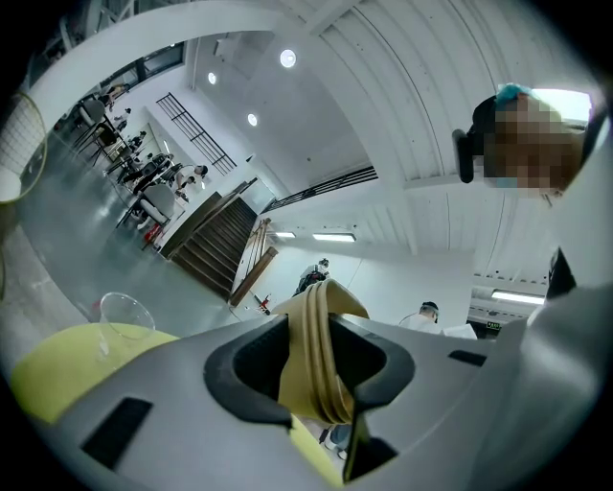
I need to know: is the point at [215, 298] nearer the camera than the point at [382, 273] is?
yes
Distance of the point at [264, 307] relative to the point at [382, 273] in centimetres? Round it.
289
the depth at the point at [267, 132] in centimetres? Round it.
526
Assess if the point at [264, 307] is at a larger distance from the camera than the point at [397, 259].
yes
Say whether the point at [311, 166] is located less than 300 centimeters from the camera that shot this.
no
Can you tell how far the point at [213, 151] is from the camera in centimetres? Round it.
481
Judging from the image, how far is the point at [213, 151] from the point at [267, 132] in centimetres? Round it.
245
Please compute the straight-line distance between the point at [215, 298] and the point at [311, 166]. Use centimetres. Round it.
597
